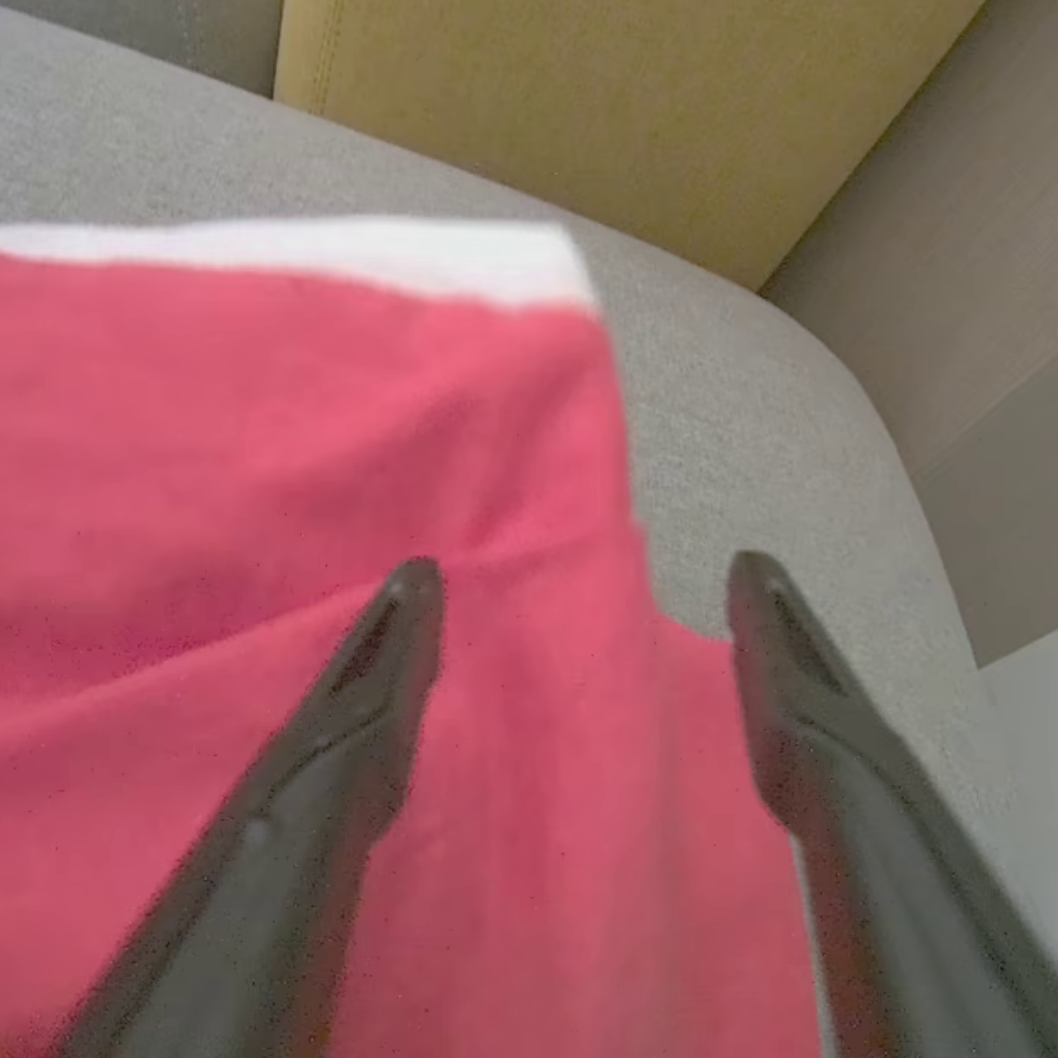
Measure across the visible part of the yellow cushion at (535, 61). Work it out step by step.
Actual size ~ 32.4 cm
Edges: (278, 61), (935, 61)
Size in pixels = 935 - 278 = 657 px
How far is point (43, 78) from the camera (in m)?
0.250
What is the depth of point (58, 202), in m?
0.220
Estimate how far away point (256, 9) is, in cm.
45.4
